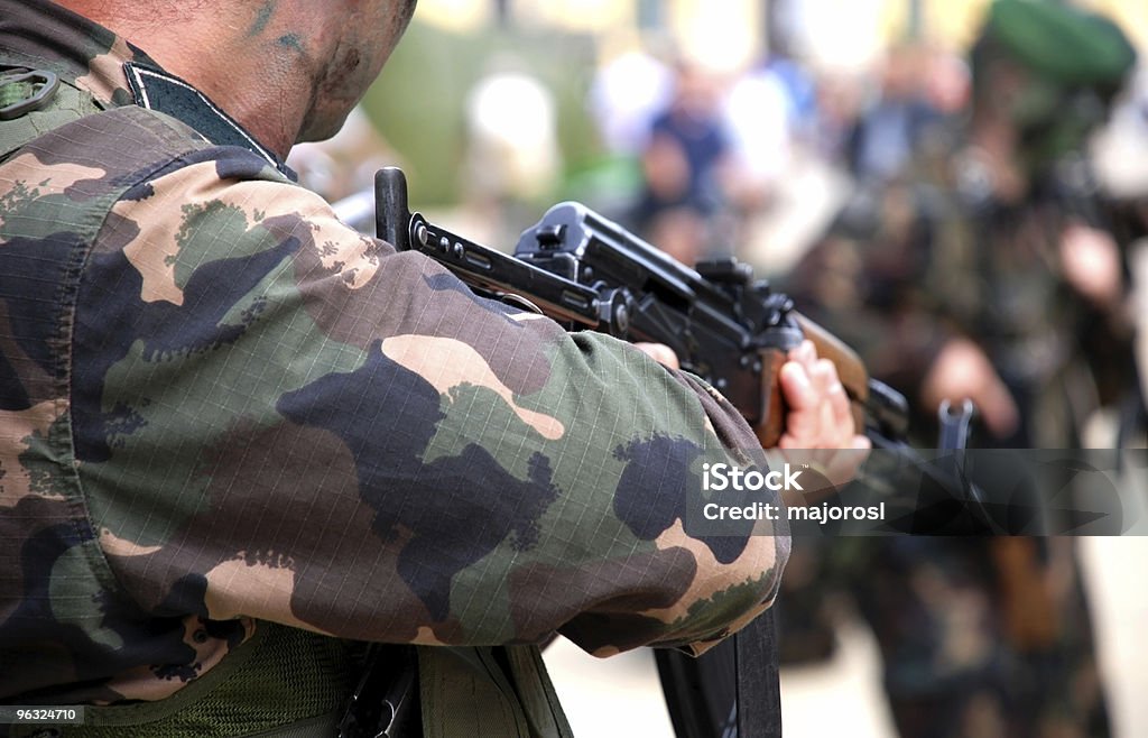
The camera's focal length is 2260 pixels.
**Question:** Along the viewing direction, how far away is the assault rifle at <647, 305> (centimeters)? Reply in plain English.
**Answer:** Depth: 141.2 cm.

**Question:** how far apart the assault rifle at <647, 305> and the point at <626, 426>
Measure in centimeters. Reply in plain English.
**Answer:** Best guess: 30.0 cm.

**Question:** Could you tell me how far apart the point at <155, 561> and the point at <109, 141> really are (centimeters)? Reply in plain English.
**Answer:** That's roughly 20.3 cm.

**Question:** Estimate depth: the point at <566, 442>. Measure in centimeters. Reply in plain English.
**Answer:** Roughly 110.5 cm.

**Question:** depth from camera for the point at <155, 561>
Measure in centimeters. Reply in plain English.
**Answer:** Its depth is about 107.5 cm.

